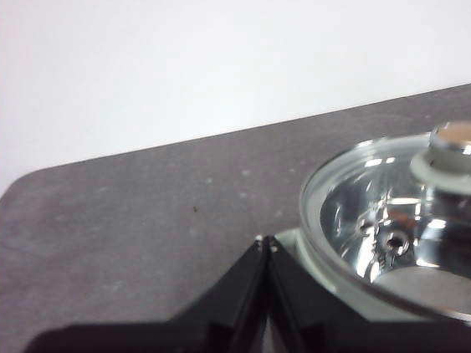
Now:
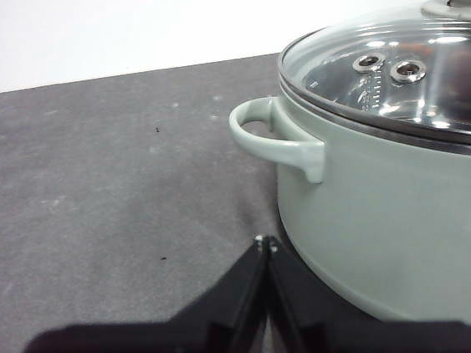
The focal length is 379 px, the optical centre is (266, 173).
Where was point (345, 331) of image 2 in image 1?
on the gripper
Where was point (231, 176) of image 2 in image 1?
hidden
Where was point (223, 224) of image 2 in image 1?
hidden
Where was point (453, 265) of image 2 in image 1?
out of view
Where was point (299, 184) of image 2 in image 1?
hidden
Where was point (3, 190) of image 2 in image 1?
[69, 274]
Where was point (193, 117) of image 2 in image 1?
[225, 195]
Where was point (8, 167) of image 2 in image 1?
[71, 250]
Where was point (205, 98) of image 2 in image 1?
[235, 173]
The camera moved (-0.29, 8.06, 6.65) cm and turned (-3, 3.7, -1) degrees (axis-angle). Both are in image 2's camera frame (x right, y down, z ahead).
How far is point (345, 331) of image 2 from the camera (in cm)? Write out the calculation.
Match in image 1: it moves with the camera, so can't triangulate
Estimated depth: about 5.5 cm
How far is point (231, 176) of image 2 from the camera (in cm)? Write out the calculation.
Match in image 1: hidden, so can't triangulate
Estimated depth: about 39.9 cm
